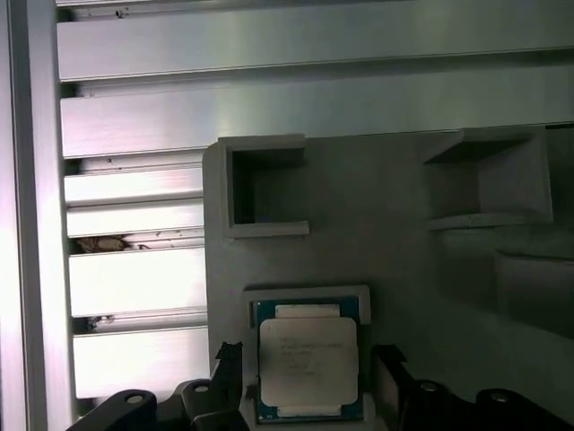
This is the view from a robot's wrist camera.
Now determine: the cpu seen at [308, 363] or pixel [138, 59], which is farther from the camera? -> Of the two, the cpu seen at [308, 363] and pixel [138, 59], the farther is pixel [138, 59].
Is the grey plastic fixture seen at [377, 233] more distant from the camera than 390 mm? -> No.
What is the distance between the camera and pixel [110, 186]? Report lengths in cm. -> Along the camera's viewing axis, pixel [110, 186] is 17.8 cm out.
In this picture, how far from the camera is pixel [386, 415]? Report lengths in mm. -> The camera is separated from pixel [386, 415] by 116 mm.
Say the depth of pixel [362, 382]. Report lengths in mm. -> The distance from the camera to pixel [362, 382] is 157 mm.
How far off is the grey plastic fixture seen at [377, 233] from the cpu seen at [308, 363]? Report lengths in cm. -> A straight line from the cpu seen at [308, 363] to the grey plastic fixture seen at [377, 233] would be 6.8 cm long.
